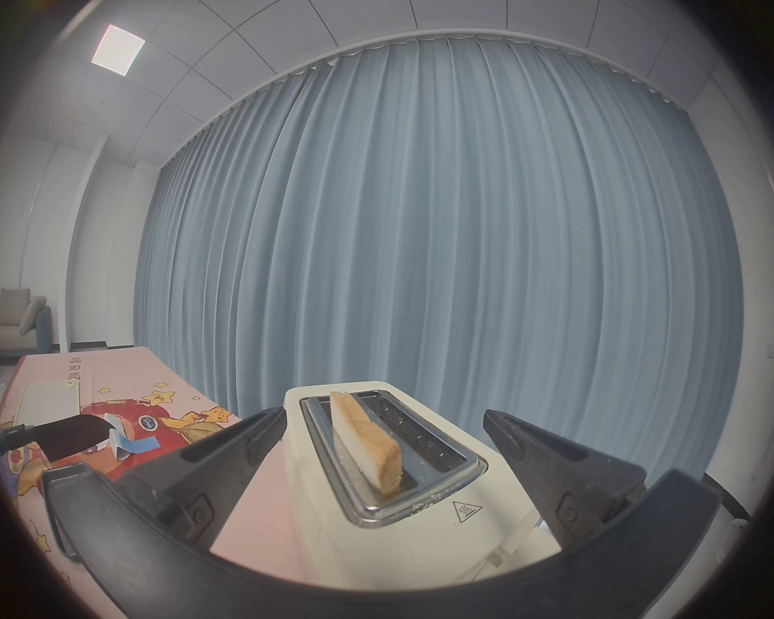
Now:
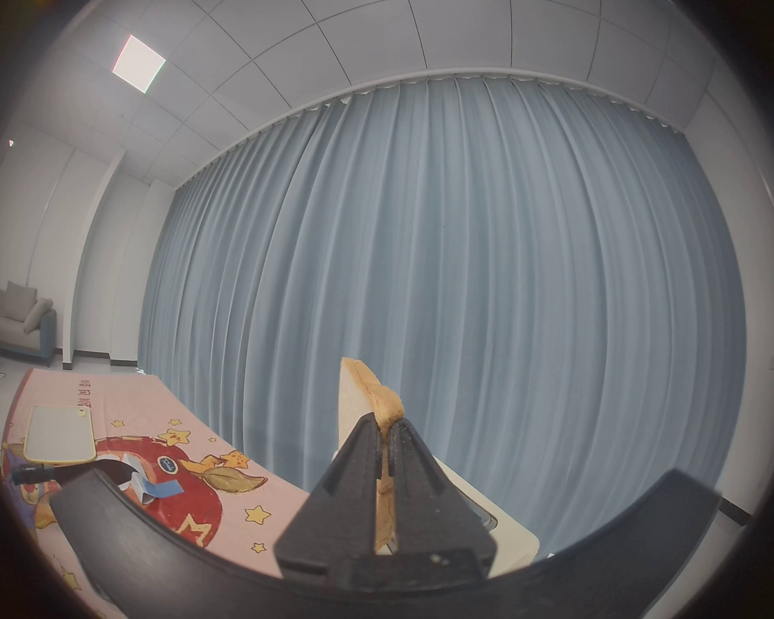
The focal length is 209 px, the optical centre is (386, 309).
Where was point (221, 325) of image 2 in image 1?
[211, 297]
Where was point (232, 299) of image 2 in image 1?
[220, 270]
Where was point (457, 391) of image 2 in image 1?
[445, 348]
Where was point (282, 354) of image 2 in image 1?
[271, 319]
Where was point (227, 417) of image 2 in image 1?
[221, 386]
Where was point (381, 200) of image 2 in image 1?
[366, 158]
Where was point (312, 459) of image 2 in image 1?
hidden
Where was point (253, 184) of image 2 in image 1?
[237, 154]
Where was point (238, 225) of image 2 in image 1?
[223, 195]
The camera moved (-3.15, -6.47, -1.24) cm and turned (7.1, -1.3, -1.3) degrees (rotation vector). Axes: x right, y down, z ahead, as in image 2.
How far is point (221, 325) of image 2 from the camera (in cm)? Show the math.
In image 1: (211, 297)
Lens distortion: too large to triangulate
Depth ~ 115.8 cm
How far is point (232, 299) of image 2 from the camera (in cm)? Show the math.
In image 1: (220, 270)
Lens distortion: too large to triangulate
Depth ~ 111.3 cm
